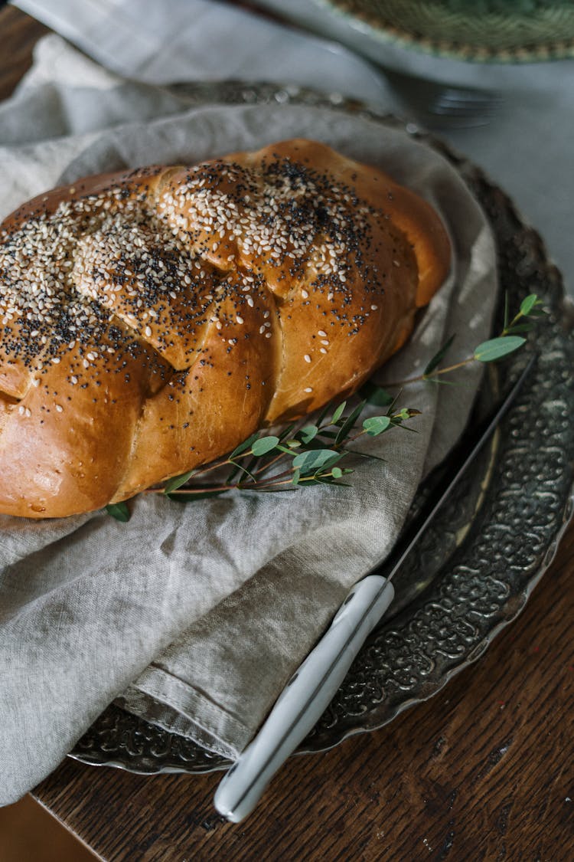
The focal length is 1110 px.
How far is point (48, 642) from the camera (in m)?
0.434
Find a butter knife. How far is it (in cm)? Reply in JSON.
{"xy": [327, 662], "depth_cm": 41.7}
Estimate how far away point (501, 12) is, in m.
0.552
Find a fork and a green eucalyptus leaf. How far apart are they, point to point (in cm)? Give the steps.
Fork: at (444, 101), depth ~ 62.4 cm
Green eucalyptus leaf: at (497, 347), depth ~ 45.5 cm
Difference in the image plane ~ 15.1 cm
Depth difference = 62.4 - 45.5 = 16.9 cm
Straight-line distance = sqrt(difference in the image plane**2 + depth difference**2) = sqrt(15.1**2 + 16.9**2) = 22.7 cm
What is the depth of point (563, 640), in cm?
46.9
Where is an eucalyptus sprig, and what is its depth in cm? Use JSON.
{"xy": [326, 434], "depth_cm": 45.6}
